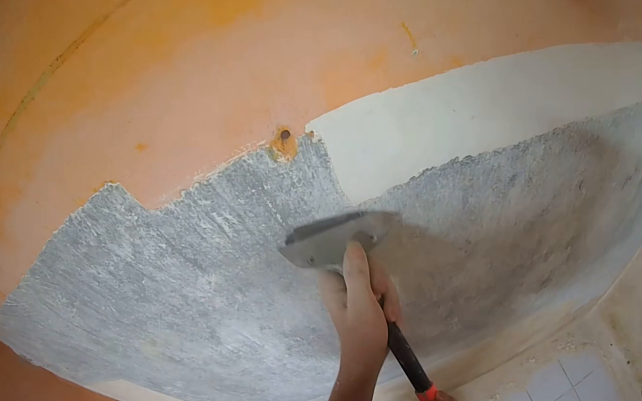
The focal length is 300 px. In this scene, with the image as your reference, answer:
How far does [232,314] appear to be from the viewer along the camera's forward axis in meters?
0.36

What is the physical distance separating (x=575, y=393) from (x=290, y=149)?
7.679 feet

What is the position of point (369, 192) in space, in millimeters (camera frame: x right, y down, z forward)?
(46, -8, 281)

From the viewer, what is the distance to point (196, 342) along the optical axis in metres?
0.39

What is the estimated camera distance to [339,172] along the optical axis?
0.26 meters

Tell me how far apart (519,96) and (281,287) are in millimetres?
344

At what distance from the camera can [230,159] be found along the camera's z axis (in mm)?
231

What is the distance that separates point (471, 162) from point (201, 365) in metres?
0.53

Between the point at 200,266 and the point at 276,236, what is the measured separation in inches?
3.59

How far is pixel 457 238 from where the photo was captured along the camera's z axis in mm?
362

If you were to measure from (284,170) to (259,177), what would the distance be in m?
0.02

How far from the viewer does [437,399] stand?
9.51 inches

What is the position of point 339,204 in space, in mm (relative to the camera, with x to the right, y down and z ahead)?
(17, 4, 284)

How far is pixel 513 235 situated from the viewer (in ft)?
1.28

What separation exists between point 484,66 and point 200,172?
25.5cm

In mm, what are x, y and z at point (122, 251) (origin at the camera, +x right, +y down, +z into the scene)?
(-208, 44, 255)

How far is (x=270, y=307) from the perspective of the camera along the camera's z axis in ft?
1.21

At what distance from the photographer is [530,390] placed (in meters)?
1.28
